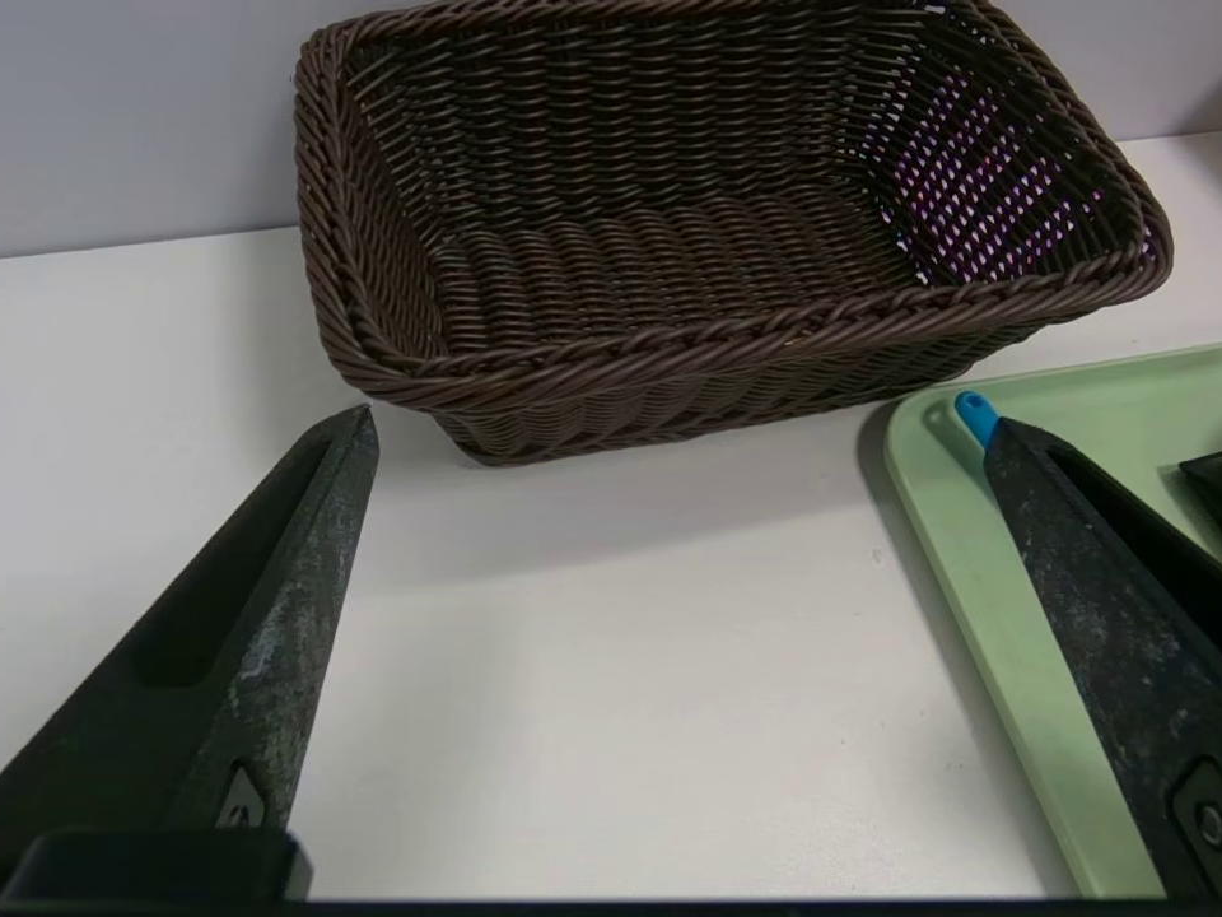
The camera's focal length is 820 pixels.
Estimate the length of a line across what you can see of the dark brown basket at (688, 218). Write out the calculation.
Physical size ≈ 29.7 cm
Edge pixels: (307, 260), (1106, 137)
Size in the image = √((1106 − 307)² + (260 − 137)²) = 808 px
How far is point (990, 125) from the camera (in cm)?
35.2
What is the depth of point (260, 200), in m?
0.403
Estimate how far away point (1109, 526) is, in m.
0.096
